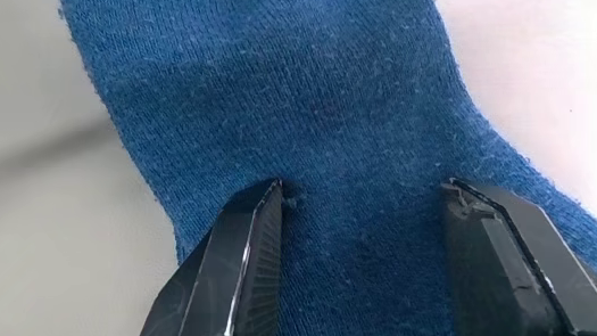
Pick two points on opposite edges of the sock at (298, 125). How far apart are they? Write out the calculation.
Physical size ≈ 7.1 cm
Endpoints: (169, 215), (443, 27)
Size in pixels = √((443 − 169)² + (215 − 27)²) = 332 px
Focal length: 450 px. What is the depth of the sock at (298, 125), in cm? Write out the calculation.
Depth = focal length × physical size ÷ size in pixels = 450 × 7.1 ÷ 332 = 9.6 cm
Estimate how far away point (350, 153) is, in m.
0.097
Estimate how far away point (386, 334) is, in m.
0.090
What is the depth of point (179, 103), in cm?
9.2
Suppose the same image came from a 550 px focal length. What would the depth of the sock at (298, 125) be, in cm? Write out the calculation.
Depth = focal length × physical size ÷ size in pixels = 550 × 7.1 ÷ 332 = 11.8 cm
